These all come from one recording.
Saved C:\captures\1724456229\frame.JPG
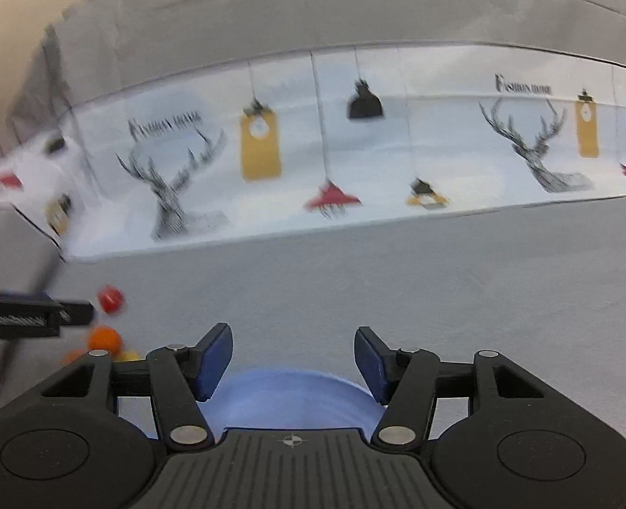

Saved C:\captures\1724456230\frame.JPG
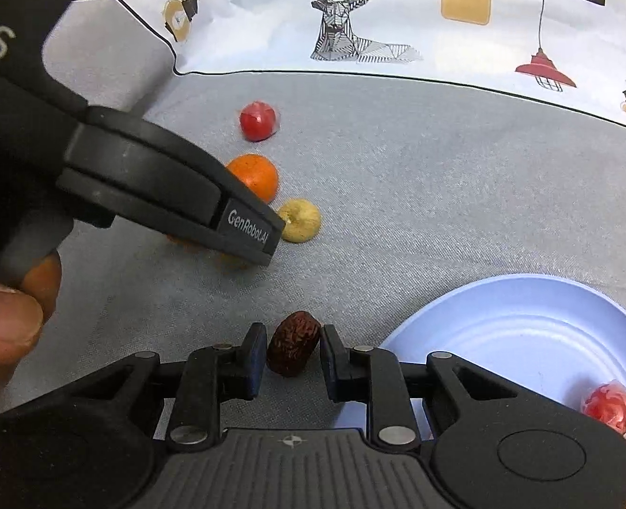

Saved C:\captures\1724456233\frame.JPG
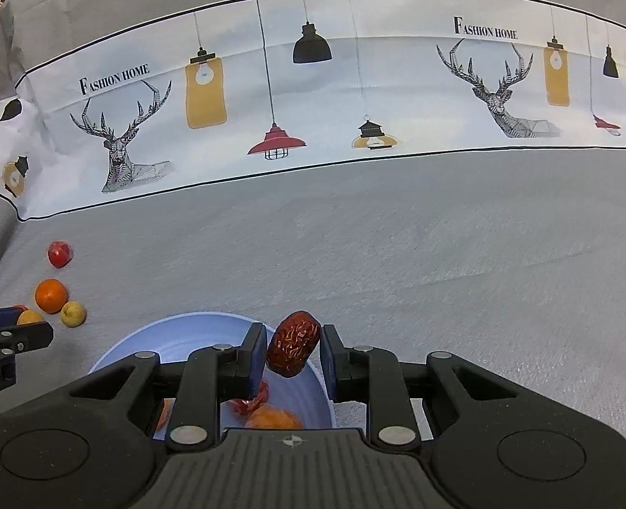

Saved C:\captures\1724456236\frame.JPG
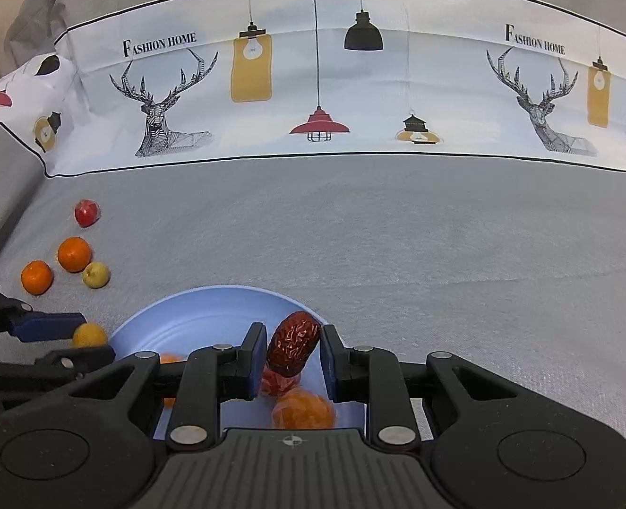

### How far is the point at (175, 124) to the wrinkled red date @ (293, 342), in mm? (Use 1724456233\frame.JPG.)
Roughly 474 millimetres

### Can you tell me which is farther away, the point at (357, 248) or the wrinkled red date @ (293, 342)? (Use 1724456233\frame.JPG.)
The point at (357, 248)

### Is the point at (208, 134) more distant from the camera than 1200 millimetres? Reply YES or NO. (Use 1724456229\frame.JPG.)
NO

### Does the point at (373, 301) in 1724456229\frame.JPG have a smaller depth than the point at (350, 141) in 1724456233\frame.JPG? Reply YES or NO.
YES

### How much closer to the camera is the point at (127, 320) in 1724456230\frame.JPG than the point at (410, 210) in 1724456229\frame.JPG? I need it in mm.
285 millimetres

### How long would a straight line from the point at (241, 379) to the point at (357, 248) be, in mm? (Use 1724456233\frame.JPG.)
Roughly 258 millimetres

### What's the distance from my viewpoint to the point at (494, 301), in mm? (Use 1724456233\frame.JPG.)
Roughly 276 millimetres

